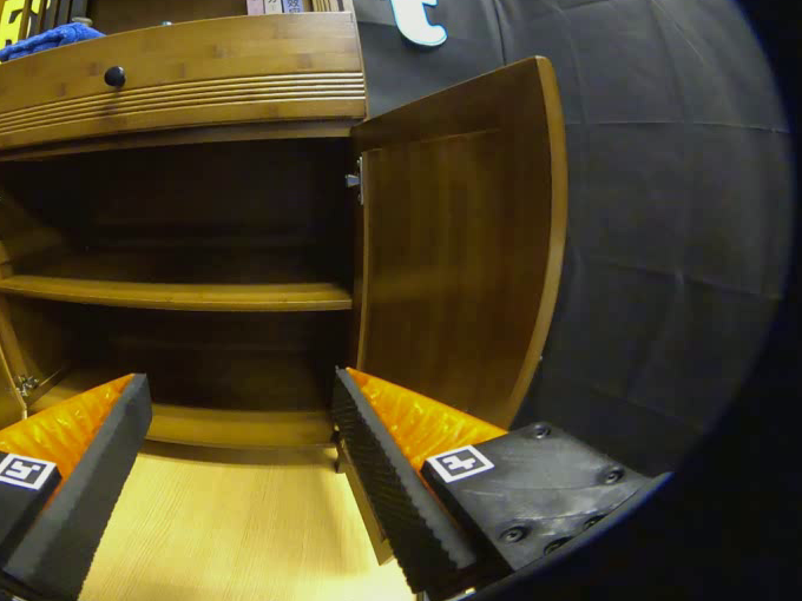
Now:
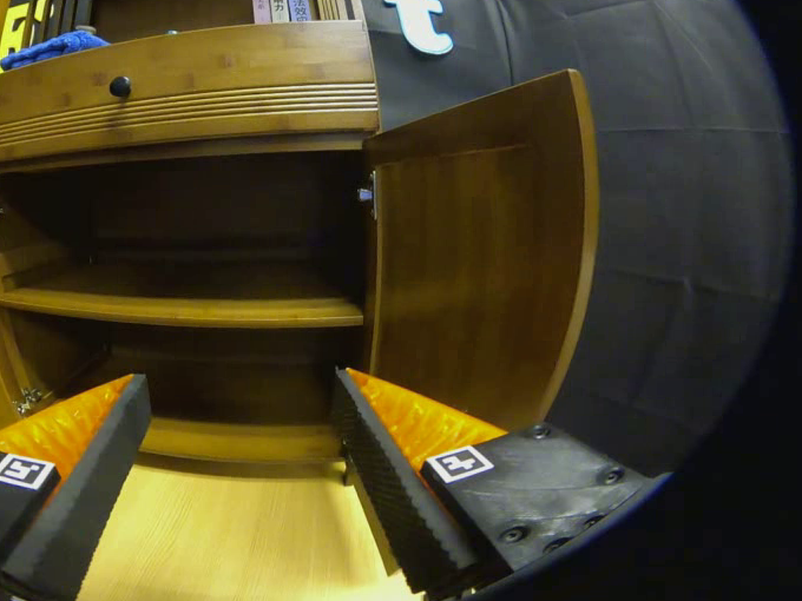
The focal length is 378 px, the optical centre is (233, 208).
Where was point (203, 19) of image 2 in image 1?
[197, 11]
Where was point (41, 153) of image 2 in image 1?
[38, 142]
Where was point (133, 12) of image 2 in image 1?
[129, 4]
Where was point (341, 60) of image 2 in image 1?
[329, 50]
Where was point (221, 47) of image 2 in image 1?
[213, 38]
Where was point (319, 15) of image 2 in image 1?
[311, 7]
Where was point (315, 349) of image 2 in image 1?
[306, 336]
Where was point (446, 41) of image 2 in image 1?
[440, 33]
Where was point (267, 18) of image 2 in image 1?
[260, 9]
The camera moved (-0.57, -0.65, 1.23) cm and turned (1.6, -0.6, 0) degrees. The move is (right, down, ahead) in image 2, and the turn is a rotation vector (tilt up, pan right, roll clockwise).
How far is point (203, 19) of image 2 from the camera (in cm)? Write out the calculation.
Match in image 1: (197, 11)
Lens distortion: too large to triangulate
Estimated depth ≈ 77.1 cm
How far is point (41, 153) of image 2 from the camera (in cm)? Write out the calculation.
Match in image 1: (38, 142)
Lens distortion: too large to triangulate
Estimated depth ≈ 43.1 cm
